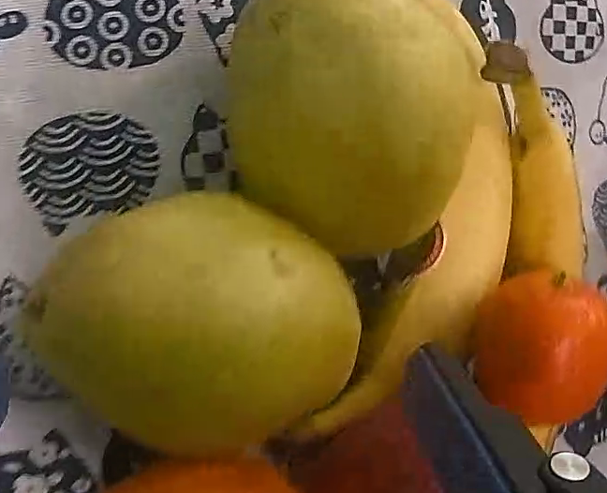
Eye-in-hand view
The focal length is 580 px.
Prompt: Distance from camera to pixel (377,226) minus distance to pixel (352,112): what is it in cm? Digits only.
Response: 2.1

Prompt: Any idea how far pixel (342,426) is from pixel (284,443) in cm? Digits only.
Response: 1.9

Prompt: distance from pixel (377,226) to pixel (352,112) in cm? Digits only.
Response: 3.4

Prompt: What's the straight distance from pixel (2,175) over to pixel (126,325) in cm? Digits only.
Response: 6.9

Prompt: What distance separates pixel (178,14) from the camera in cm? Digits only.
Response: 16.1

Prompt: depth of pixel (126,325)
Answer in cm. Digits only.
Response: 10.9

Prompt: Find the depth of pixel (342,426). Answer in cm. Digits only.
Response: 17.2

